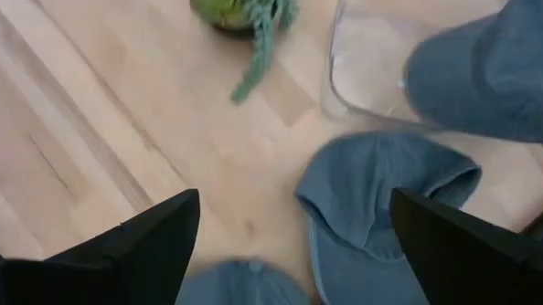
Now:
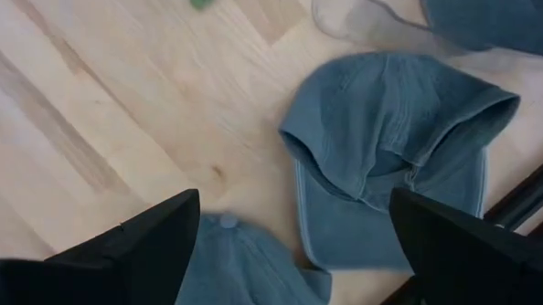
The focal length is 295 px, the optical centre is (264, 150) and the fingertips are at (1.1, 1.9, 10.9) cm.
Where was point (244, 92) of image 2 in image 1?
[269, 162]
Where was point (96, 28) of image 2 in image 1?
[165, 118]
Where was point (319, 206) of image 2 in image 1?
[329, 255]
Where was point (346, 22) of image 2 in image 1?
[347, 110]
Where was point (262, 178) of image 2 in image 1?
[283, 232]
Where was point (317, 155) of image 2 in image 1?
[325, 213]
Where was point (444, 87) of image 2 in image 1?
[430, 157]
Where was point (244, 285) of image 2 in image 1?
out of view
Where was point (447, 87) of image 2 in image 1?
[432, 157]
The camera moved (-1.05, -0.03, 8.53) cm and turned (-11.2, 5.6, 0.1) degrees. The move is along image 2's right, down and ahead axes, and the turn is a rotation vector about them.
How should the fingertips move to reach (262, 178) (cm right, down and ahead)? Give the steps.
Match in image 1: (283, 232)
Lens distortion: small
Without the rotation = (283, 232) rotated by (11.2, -5.6, -0.1) degrees = (254, 172)
Shift in x = 254 - 262 = -8 px, too small to triangulate
Depth ≈ 29.7 cm
Right of the camera = (x - centre x) × depth / focal length = (262 - 264) × 29.7 / 295 = -0.2 cm
Down from the camera = (y - centre y) × depth / focal length = (178 - 150) × 29.7 / 295 = 2.8 cm
Offset = (right, down, depth) - fingertips = (-0.2, 2.8, 29.7) - (1.1, 1.9, 10.9) = (-1.3, 0.9, 18.8) cm
Is that point where the fingertips would close? no
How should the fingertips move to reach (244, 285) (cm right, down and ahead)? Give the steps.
Match in image 1: out of view, so can't triangulate
Depth ≈ 26.8 cm
Right of the camera = (x - centre x) × depth / focal length = (244 - 264) × 26.8 / 295 = -1.8 cm
Down from the camera = (y - centre y) × depth / focal length = (285 - 150) × 26.8 / 295 = 12.3 cm
Offset = (right, down, depth) - fingertips = (-1.8, 12.3, 26.8) - (1.1, 1.9, 10.9) = (-2.9, 10.4, 15.9) cm
Is that point where the fingertips would close? no
